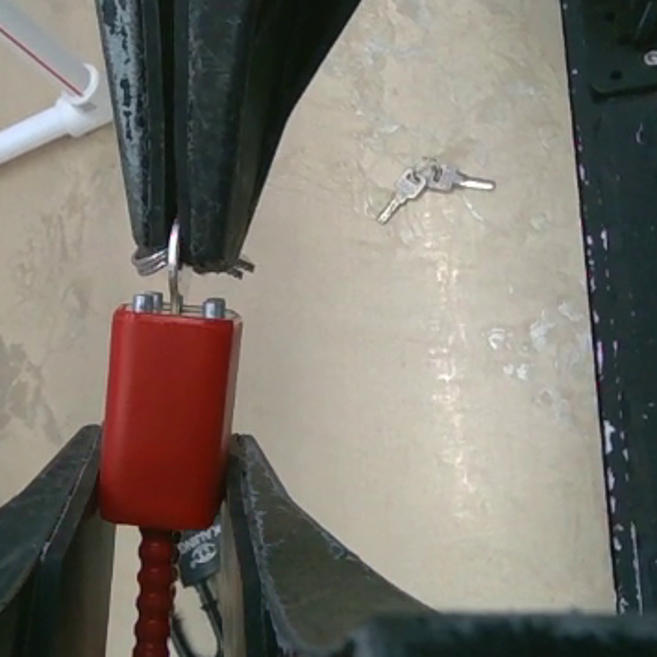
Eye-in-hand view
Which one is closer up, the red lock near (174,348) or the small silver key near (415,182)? the red lock
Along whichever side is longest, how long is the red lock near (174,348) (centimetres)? around 3 centimetres
